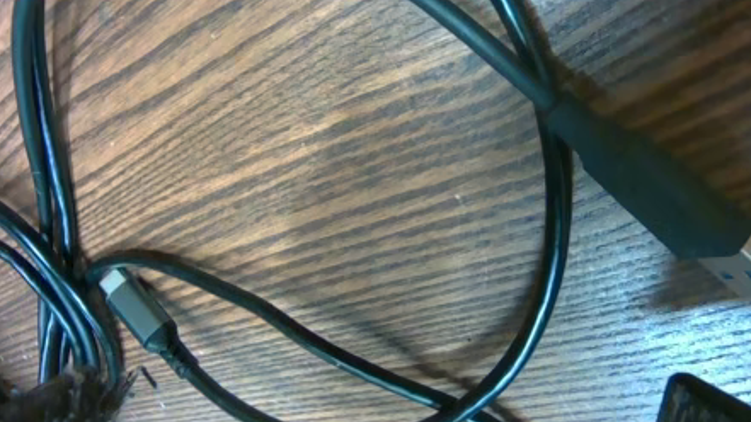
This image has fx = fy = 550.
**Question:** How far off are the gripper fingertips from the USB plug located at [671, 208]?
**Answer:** Something like 5.6 cm.

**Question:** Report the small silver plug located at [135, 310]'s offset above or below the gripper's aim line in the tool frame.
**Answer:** Shift 3.3 cm down.

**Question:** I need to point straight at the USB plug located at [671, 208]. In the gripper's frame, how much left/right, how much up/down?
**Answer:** Shift 4.5 cm right and 3.2 cm up.

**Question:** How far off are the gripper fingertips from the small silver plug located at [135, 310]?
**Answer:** Something like 11.2 cm.

